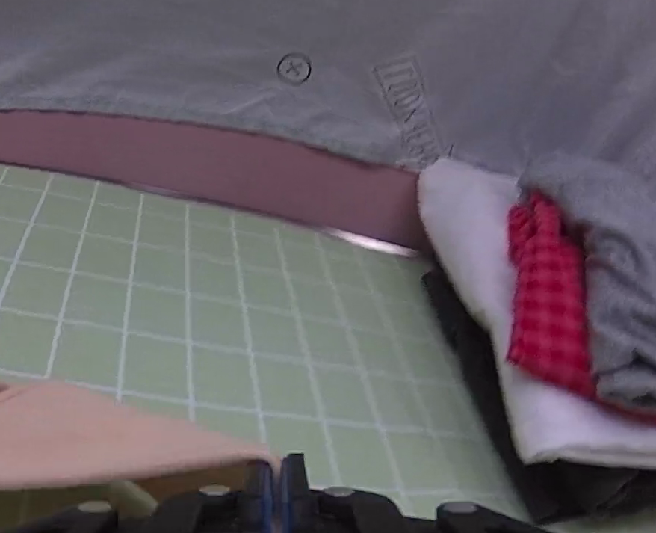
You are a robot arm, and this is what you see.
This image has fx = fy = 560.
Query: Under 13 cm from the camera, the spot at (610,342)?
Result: no
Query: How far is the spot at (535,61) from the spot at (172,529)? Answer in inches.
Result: ~20.3 in
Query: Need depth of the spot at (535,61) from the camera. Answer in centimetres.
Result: ~47.7 cm
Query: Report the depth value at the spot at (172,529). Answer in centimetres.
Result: ~7.3 cm
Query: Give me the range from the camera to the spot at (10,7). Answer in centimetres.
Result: ~35.4 cm
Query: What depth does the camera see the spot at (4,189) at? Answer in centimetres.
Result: ~36.6 cm
